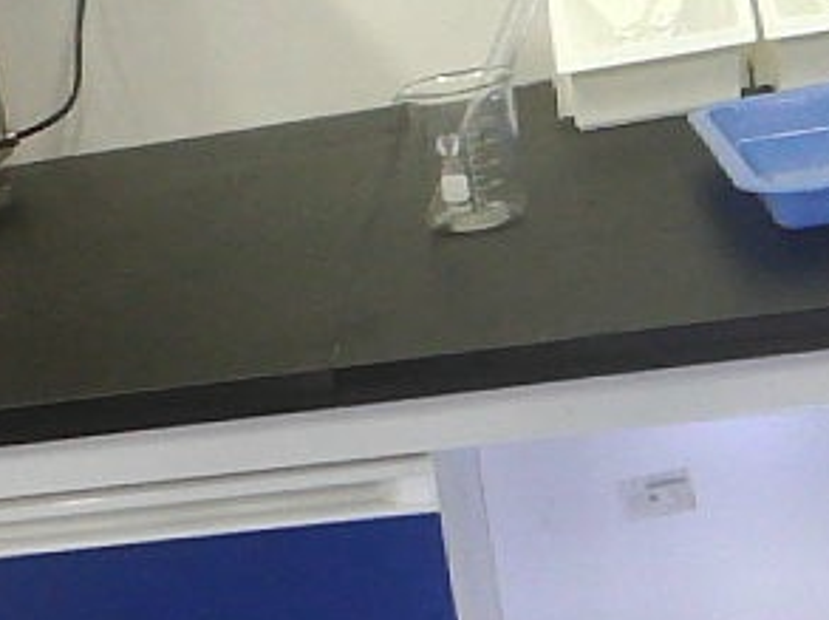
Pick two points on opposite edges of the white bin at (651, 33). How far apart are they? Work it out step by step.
Real size ≈ 15.4 cm
Endpoints: (554, 51), (751, 15)
Size in the image = sqrt((751 - 554)^2 + (51 - 15)^2) = 200 px
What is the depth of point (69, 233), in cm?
118.1
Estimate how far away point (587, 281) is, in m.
0.816
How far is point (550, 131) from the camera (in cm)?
118.1
